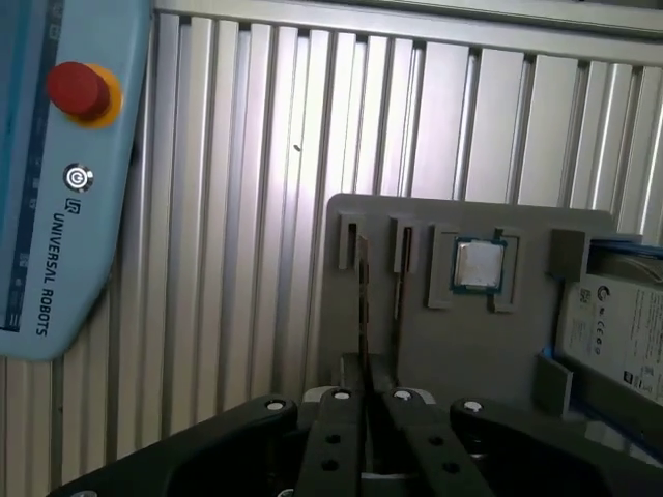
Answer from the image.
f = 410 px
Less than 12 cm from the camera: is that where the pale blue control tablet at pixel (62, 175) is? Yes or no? No.
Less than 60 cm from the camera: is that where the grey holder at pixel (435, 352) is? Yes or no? Yes.
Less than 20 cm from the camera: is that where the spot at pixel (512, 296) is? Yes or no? No.
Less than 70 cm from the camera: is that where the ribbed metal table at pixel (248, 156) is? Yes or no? Yes.
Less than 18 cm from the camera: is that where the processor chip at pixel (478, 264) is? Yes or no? No.
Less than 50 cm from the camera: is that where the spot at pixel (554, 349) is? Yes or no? Yes.
